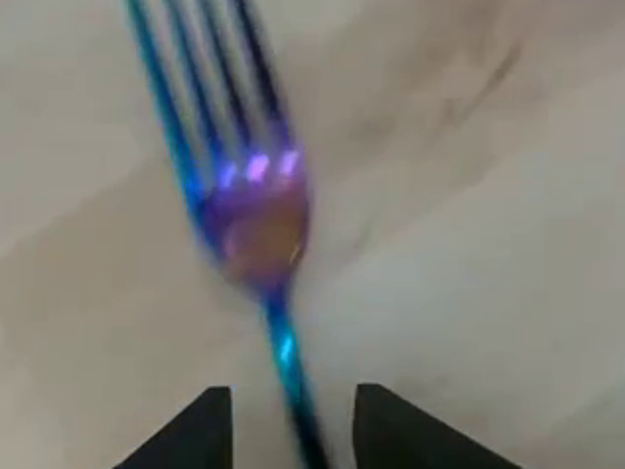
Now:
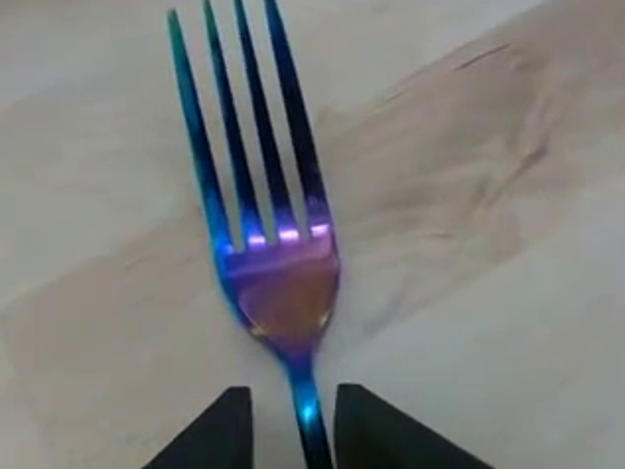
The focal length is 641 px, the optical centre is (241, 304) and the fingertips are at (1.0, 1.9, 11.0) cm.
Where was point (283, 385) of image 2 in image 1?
[262, 329]
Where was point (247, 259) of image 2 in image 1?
[217, 201]
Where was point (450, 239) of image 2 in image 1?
[421, 157]
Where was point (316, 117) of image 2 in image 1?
[282, 50]
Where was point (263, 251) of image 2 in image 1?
[231, 192]
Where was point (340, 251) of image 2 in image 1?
[308, 183]
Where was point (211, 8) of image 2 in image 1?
out of view
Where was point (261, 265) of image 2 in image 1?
[231, 204]
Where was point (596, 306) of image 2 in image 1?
[571, 216]
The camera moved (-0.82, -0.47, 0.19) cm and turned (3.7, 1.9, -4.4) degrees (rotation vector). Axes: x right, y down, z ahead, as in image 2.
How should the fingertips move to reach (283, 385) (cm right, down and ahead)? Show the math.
Same point in image 1: (262, 329)
Lens distortion: small
With the camera's turn undone = (262, 329) rotated by (-3.7, -1.9, 4.4) degrees = (237, 371)
Disparity in x = 237 − 283 = -46 px
Pixels from centre = 237 − 241 = -4 px
Depth = (focal length × move right − pixels from centre × move ahead) ÷ disparity = (641 × (-0.82) − (-4) × 0.19) ÷ (-46) = (-525.62 − (-0.76)) ÷ (-46) = -524.86 ÷ (-46) = 11.4 cm
Right of the camera = (x − centre x) × depth ÷ focal length = (283 − 241) × 11.4 ÷ 641 = 0.7 cm
Down from the camera = (y − centre y) × depth ÷ focal length = (385 − 304) × 11.4 ÷ 641 = 1.4 cm
Offset = (right, down, depth) − fingertips = (0.7, 1.4, 11.4) − (1.0, 1.9, 11.0) = (-0.3, -0.5, 0.4) cm
Between the fingers? maybe
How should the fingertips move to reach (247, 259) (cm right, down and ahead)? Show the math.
Same point in image 1: (217, 201)
Lens distortion: small
With the camera's turn undone = (217, 201) rotated by (-3.7, -1.9, 4.4) degrees = (202, 241)
Disparity in x = 202 − 247 = -45 px
Pixels from centre = 202 − 241 = -39 px
Depth = (focal length × move right − pixels from centre × move ahead) ÷ disparity = (641 × (-0.82) − (-39) × 0.19) ÷ (-45) = (-525.62 − (-7.41)) ÷ (-45) = -518.21 ÷ (-45) = 11.5 cm
Right of the camera = (x − centre x) × depth ÷ focal length = (247 − 241) × 11.5 ÷ 641 = 0.1 cm
Down from the camera = (y − centre y) × depth ÷ focal length = (259 − 304) × 11.5 ÷ 641 = -0.8 cm
Offset = (right, down, depth) − fingertips = (0.1, -0.8, 11.5) − (1.0, 1.9, 11.0) = (-0.9, -2.7, 0.5) cm
Between the fingers? no
